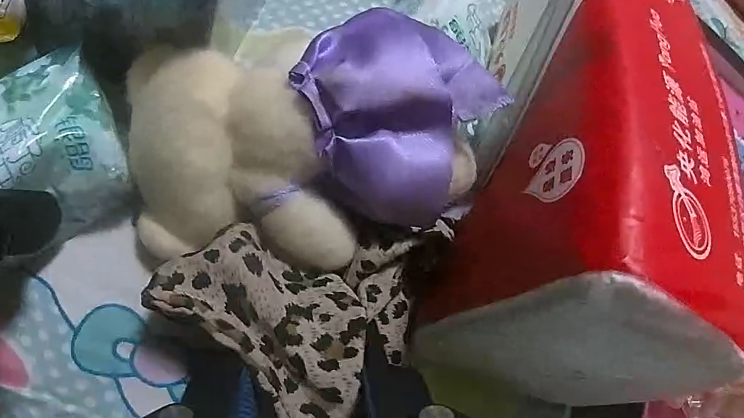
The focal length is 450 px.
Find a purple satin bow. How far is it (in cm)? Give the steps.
Position in the image: (386, 87)
Edge pixels: (299, 61), (453, 154)
Size in the image = sqrt((453 - 299)^2 + (154 - 61)^2) = 180 px
Physical size ≈ 4.5 cm
Distance = focal length * physical size / size in the image = 450 * 4.5 / 180 = 11.2 cm
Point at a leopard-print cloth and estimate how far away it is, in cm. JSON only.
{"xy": [302, 329], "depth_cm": 10.2}
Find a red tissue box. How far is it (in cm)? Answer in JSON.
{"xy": [595, 274], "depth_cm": 6.6}
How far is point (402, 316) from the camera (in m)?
0.117
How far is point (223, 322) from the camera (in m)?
0.099
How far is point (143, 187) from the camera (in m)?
0.116
